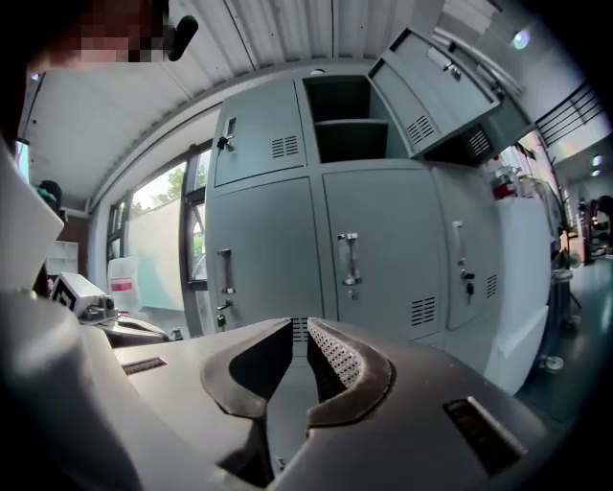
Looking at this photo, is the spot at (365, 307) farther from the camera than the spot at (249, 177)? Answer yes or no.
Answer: no
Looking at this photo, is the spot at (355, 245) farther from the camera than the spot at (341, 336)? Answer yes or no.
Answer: yes
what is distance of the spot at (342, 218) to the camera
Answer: roughly 309 millimetres
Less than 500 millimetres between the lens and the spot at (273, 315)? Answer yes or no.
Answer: yes
